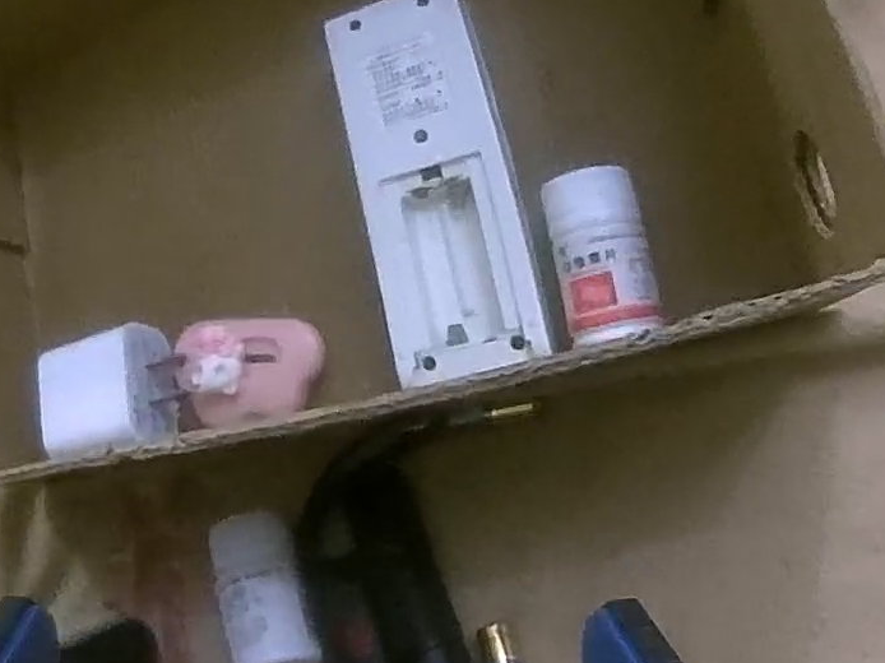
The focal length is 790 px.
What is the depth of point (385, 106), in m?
0.222
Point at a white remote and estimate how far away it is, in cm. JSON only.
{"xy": [435, 182], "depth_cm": 21.7}
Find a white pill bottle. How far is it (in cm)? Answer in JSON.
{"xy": [601, 259], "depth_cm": 19.2}
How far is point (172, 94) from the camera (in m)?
0.280
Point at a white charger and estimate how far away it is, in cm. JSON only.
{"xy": [103, 393], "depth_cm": 25.5}
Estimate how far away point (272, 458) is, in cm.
24.5
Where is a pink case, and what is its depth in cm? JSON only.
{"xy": [263, 367], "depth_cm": 24.6}
